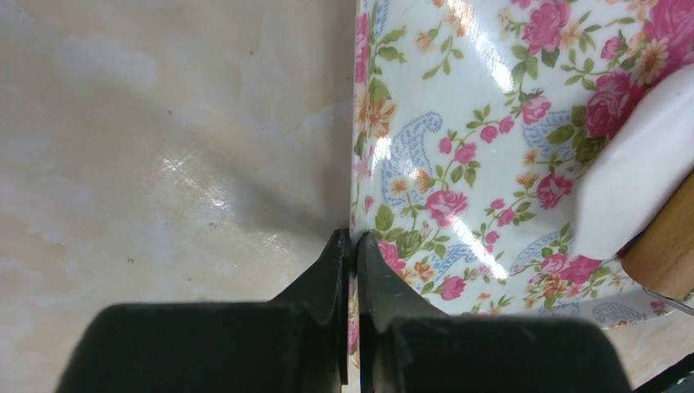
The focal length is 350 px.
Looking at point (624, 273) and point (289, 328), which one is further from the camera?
point (624, 273)

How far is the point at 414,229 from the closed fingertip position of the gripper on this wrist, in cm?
2.7

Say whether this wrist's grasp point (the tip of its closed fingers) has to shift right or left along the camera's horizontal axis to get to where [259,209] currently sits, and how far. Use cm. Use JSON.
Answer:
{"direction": "left", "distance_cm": 3.6}

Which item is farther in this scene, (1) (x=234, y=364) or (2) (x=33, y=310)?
(2) (x=33, y=310)

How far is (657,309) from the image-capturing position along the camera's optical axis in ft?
0.725

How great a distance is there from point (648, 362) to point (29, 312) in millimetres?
396

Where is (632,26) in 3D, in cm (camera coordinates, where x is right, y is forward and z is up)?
(10.4, 13.0, 6.3)

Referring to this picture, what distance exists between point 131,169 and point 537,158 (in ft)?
0.511

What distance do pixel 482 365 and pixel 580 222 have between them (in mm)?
167

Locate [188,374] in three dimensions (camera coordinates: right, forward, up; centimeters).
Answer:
(-1.4, 3.0, -1.5)

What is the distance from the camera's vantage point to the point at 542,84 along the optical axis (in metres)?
0.134

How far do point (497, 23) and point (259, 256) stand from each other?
0.123 meters

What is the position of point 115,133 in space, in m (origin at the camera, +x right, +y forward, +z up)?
(-0.075, 0.110, 0.020)

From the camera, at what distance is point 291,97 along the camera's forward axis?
0.117 meters

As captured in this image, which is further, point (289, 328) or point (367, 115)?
point (367, 115)

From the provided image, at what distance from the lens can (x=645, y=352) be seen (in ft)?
0.882

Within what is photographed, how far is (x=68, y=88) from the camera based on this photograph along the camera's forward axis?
0.334 feet

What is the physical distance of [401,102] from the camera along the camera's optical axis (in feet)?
0.411

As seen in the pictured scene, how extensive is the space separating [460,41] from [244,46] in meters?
0.071

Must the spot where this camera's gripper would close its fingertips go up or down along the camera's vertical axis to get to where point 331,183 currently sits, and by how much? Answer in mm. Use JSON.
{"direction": "up", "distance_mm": 24}

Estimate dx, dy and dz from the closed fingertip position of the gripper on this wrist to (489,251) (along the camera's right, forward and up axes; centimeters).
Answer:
(6.6, 2.1, -0.7)

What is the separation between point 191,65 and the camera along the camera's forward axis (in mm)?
107

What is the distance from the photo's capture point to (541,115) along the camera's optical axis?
14.0cm

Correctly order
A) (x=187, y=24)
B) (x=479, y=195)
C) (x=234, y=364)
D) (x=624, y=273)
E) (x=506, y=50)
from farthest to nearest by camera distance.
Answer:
(x=624, y=273) → (x=479, y=195) → (x=506, y=50) → (x=187, y=24) → (x=234, y=364)

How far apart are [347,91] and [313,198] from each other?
0.042m

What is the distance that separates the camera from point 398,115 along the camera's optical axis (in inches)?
5.01

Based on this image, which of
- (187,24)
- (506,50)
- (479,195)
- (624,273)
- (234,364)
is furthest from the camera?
(624,273)
